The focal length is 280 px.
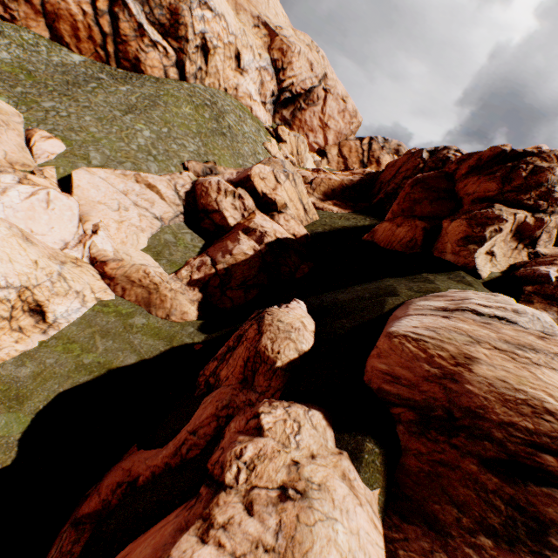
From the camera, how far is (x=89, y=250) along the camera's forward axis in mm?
18312

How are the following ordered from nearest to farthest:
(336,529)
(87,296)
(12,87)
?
(336,529), (87,296), (12,87)

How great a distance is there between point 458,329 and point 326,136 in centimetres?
6975

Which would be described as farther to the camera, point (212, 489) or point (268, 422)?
point (268, 422)

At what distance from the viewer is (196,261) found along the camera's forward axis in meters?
21.6

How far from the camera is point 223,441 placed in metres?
6.23

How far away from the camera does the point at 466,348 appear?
6.47 m

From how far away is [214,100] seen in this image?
140 feet

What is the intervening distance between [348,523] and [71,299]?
1724cm

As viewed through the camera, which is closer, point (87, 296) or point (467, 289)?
point (467, 289)

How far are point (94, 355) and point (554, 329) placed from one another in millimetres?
18862

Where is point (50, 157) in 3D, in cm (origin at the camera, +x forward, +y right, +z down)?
(2228, -1828, -971)

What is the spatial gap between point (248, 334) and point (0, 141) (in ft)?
81.0

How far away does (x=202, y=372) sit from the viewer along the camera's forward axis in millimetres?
11875

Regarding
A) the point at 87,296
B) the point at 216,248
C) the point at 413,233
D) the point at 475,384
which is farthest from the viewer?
the point at 216,248

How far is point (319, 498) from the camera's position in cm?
443

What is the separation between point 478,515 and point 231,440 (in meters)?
4.26

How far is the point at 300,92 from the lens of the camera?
5969cm

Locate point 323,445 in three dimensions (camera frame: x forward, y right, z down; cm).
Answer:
(566, 91, 337)

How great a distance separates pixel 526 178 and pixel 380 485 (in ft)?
57.9

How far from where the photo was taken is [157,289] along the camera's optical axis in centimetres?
1786

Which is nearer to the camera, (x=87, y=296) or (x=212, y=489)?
(x=212, y=489)

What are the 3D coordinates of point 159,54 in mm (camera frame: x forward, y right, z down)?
(38719, -16516, -31156)
